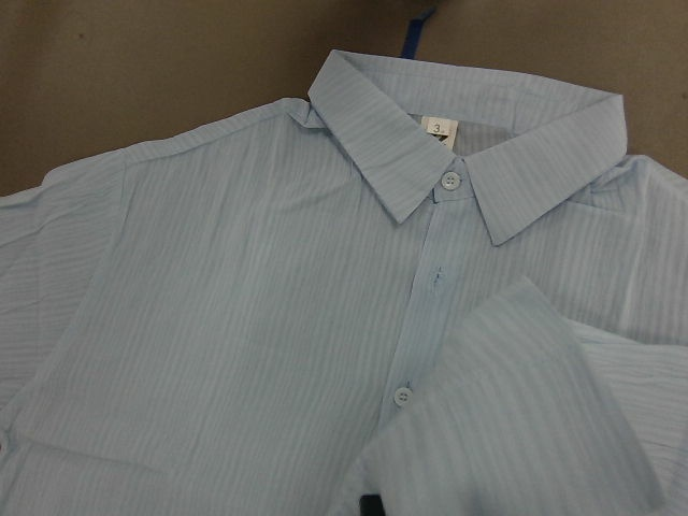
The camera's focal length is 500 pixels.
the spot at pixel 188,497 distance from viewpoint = 325 mm
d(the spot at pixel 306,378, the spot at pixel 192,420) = 82 mm
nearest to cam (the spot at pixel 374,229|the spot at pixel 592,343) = The spot at pixel 592,343
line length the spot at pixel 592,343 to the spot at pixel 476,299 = 71 mm
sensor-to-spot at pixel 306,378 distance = 325 mm
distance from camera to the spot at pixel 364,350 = 322 mm
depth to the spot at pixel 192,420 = 330 mm
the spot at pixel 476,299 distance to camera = 316 mm
